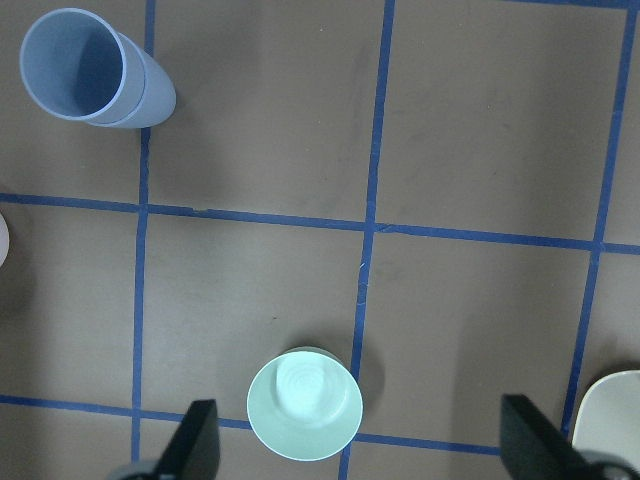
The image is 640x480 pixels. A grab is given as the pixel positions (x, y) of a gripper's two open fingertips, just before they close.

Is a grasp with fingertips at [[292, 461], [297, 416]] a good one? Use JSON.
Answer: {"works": true}

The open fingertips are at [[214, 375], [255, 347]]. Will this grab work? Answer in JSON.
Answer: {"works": false, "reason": "misses"}

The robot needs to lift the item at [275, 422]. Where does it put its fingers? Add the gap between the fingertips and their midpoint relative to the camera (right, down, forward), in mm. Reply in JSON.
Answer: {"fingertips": [[273, 455], [303, 416]], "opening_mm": 59, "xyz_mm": [-37, 215, 511]}

